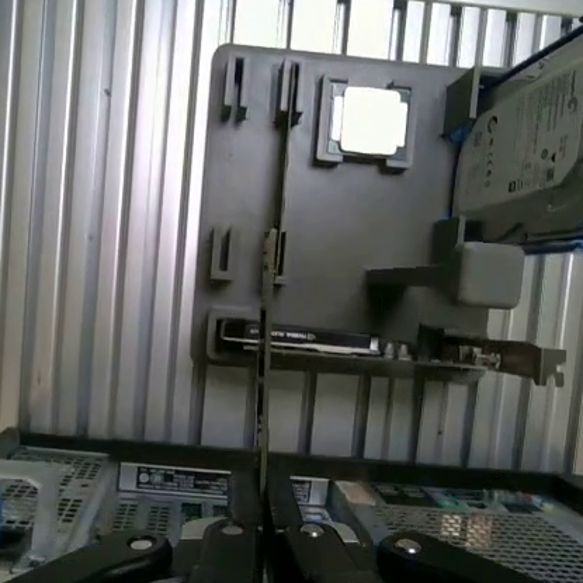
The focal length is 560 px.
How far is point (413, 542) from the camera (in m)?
0.10
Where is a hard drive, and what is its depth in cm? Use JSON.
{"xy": [558, 166], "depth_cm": 27.4}
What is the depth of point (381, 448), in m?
0.40
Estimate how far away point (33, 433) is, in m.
0.38
